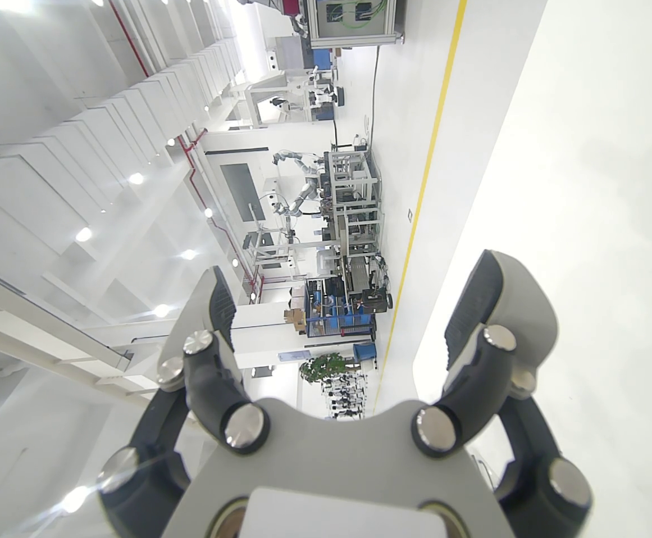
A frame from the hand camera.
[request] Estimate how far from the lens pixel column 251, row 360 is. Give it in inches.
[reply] 253.9 inches
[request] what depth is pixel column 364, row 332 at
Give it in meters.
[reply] 5.907 meters
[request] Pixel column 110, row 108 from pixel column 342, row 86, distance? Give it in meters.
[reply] 4.620 meters
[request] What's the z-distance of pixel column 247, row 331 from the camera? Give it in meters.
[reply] 6.593 meters
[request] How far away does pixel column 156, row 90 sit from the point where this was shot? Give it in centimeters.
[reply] 405.2 centimeters
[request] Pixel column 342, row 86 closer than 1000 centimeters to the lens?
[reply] yes
